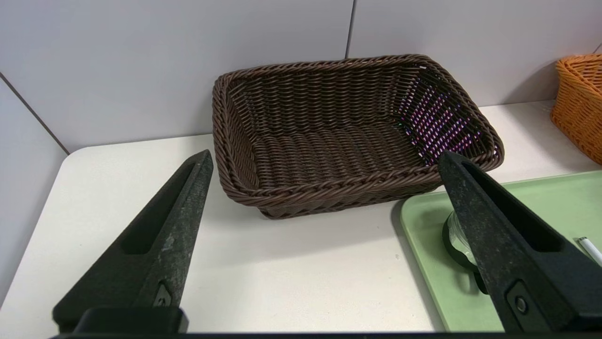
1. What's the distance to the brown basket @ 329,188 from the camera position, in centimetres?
28.0 centimetres
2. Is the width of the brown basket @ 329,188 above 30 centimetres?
no
